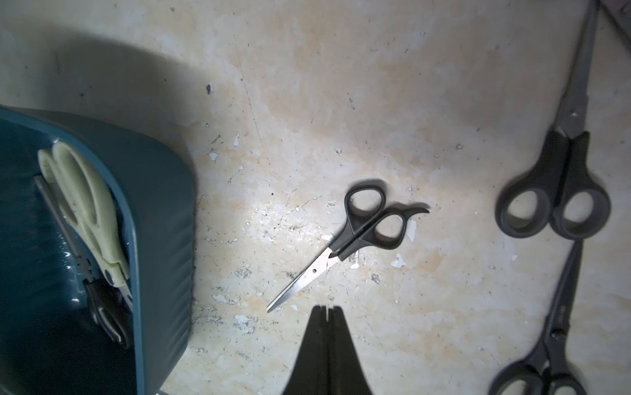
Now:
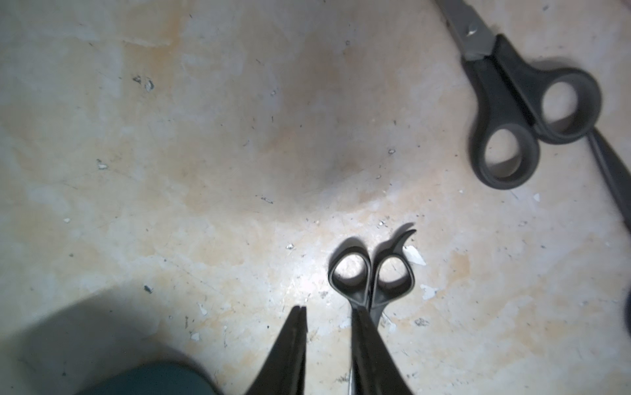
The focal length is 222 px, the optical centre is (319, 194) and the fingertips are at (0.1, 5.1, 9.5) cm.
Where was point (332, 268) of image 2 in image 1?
[353, 190]
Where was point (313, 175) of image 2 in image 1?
[397, 116]
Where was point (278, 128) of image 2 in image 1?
[404, 60]
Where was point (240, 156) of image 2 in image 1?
[362, 55]
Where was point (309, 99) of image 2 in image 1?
[440, 61]
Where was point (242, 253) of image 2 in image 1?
[301, 125]
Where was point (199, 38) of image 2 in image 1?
out of view
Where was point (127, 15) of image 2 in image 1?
out of view
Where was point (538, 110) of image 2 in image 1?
[566, 200]
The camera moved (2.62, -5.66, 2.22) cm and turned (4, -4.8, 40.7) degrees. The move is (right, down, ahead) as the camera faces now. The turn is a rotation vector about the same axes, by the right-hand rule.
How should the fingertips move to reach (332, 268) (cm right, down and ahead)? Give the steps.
In image 1: (353, 190)
Lens distortion: small
With the camera's turn undone = (353, 190) rotated by (-4, 4.8, -40.7) degrees = (365, 176)
Parallax in y = 176 - 268 = -92 px
Pixels from centre = 176 - 194 = -18 px
Depth = (focal length * move down - pixels from centre * move ahead) / parallax = (222 * (-5.66) - (-18) * 2.22) / (-92) = (-1256.52 - (-39.96)) / (-92) = -1216.56 / (-92) = 13.2 cm
Right of the camera: about 0.7 cm
Down from the camera: about 4.1 cm
From the fingertips = (right, down, depth) - fingertips = (0.7, 4.1, 13.2) - (0.1, 5.1, 9.5) = (0.6, -1.0, 3.7) cm
Between the fingers? no
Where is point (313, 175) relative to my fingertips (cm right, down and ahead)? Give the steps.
In image 1: (397, 116)
Lens distortion: small
With the camera's turn undone = (397, 116) rotated by (-4, 4.8, -40.7) degrees = (349, 93)
Parallax in y = 93 - 175 = -82 px
Pixels from centre = 93 - 194 = -101 px
Depth = (focal length * move down - pixels from centre * move ahead) / parallax = (222 * (-5.66) - (-101) * 2.22) / (-82) = (-1256.52 - (-224.22)) / (-82) = -1032.3 / (-82) = 12.6 cm
Right of the camera = (x - centre x) * depth / focal length = (313 - 319) * 12.6 / 222 = -0.3 cm
Down from the camera = (y - centre y) * depth / focal length = (175 - 194) * 12.6 / 222 = -1.1 cm
From the fingertips = (right, down, depth) - fingertips = (-0.3, -1.1, 12.6) - (0.1, 5.1, 9.5) = (-0.4, -6.2, 3.1) cm
Between the fingers? no
